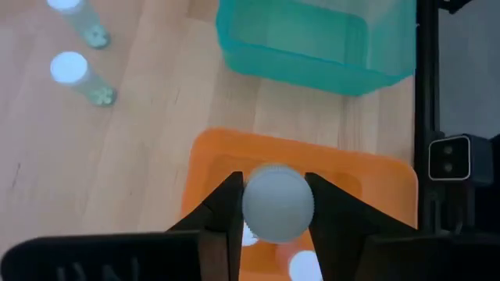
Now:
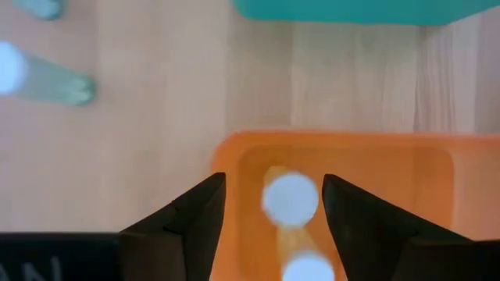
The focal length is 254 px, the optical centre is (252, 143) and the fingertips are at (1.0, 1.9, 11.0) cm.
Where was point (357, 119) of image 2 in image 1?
[300, 139]
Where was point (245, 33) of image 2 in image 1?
[228, 79]
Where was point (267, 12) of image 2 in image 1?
[244, 68]
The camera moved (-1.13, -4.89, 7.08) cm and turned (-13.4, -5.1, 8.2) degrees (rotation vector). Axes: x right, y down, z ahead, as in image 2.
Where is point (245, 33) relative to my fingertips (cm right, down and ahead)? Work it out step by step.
In image 1: (228, 79)
Lens distortion: small, but the point shifts too little to triangulate reliably
Depth: about 18.9 cm
Right of the camera = (x - centre x) * depth / focal length = (245 - 252) * 18.9 / 254 = -0.5 cm
Down from the camera = (y - centre y) * depth / focal length = (33 - 143) * 18.9 / 254 = -8.2 cm
Offset = (right, down, depth) - fingertips = (-0.5, -8.2, 18.9) - (1.0, 1.9, 11.0) = (-1.5, -10.1, 7.9) cm
Between the fingers? no
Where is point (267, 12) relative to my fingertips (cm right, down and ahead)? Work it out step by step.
In image 1: (244, 68)
Lens distortion: small
With the camera's turn undone = (244, 68) rotated by (13.4, 5.1, -8.2) degrees = (251, -2)
Disparity in x = 251 - 267 = -16 px
Pixels from centre = 251 - 252 = -1 px
Depth = (focal length * move right - pixels from centre * move ahead) / disparity = (254 * (-1.13) - (-1) * 7.08) / (-16) = (-287.02 - (-7.08)) / (-16) = -279.94 / (-16) = 17.5 cm
Right of the camera = (x - centre x) * depth / focal length = (267 - 252) * 17.5 / 254 = 1.0 cm
Down from the camera = (y - centre y) * depth / focal length = (12 - 143) * 17.5 / 254 = -9.0 cm
Offset = (right, down, depth) - fingertips = (1.0, -9.0, 17.5) - (1.0, 1.9, 11.0) = (0.0, -10.9, 6.5) cm
Between the fingers? no
